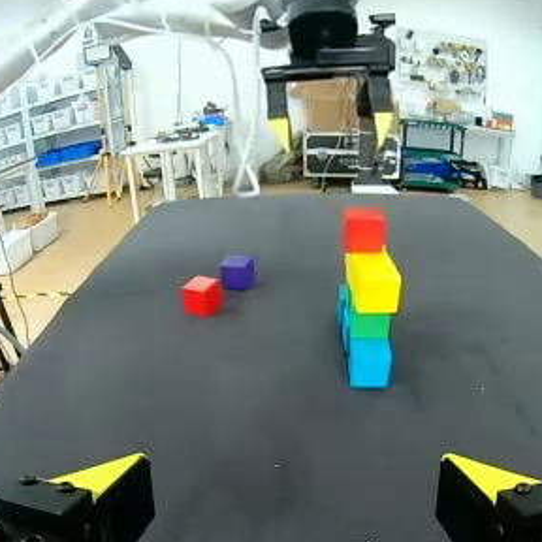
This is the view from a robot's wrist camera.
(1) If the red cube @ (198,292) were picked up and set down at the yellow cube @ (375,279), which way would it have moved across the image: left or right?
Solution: right
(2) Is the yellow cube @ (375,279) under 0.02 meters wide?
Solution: no
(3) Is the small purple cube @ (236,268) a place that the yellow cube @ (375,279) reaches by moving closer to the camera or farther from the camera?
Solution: farther
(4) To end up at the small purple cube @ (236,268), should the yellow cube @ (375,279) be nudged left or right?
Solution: left
